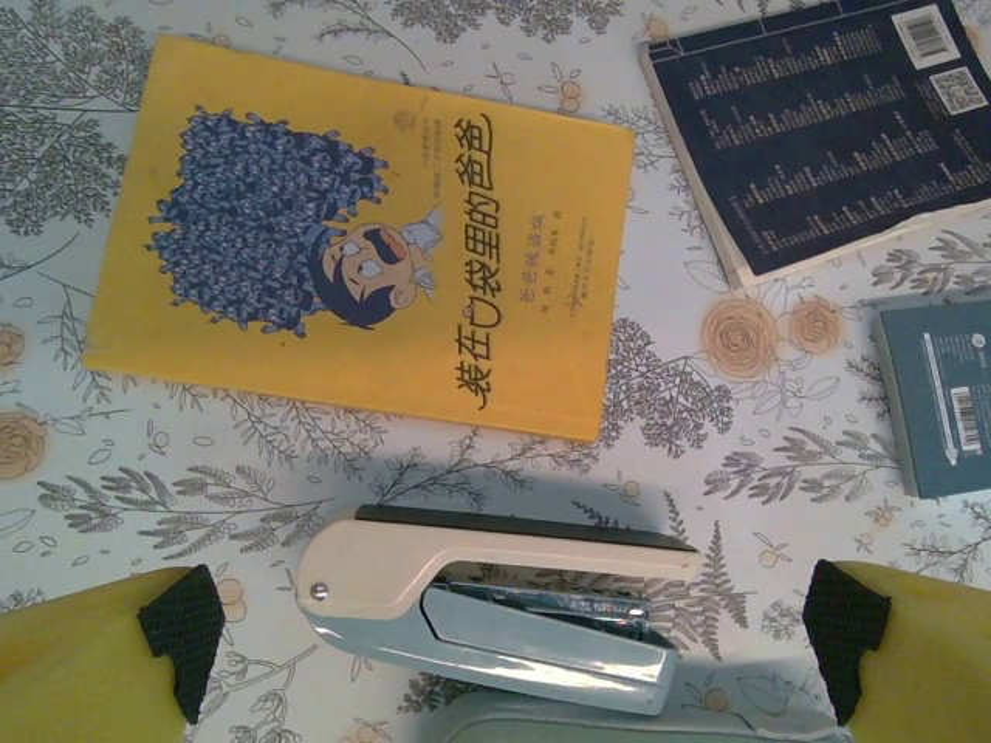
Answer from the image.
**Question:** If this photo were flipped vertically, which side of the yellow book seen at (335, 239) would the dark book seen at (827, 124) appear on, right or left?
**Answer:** right

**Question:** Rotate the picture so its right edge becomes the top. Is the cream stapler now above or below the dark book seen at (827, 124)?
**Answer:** below

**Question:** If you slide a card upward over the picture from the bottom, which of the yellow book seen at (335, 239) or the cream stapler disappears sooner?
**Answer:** the cream stapler

